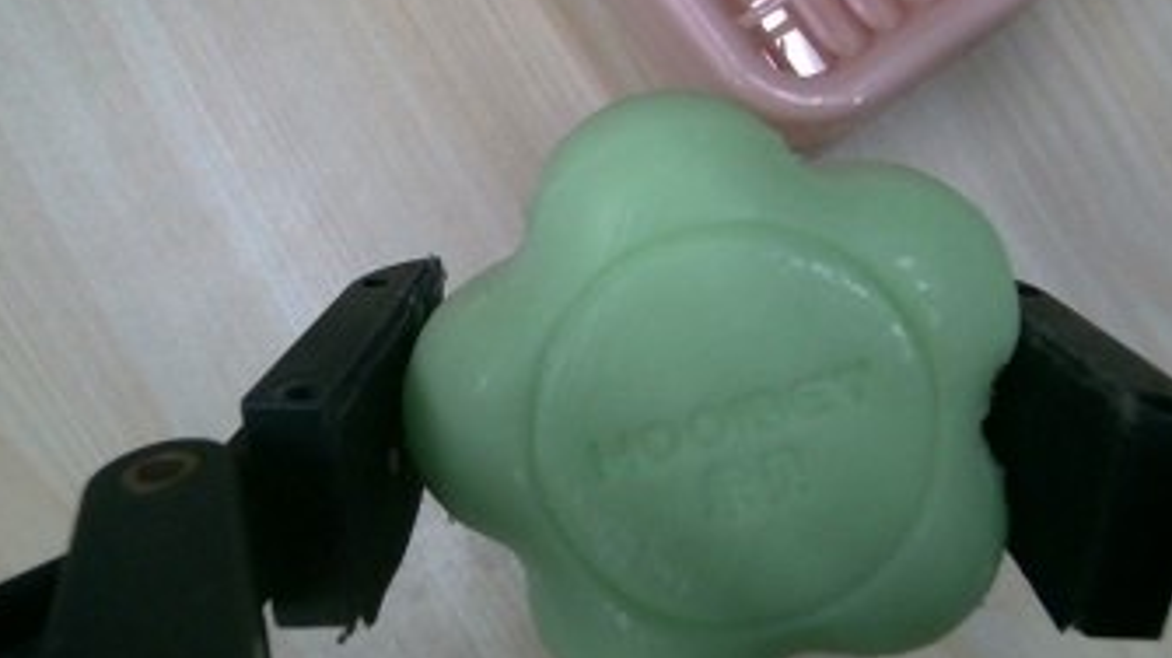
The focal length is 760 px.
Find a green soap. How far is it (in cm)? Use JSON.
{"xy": [697, 383], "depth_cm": 6.7}
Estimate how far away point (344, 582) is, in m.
0.07
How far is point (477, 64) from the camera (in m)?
0.16
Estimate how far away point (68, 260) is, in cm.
16.1
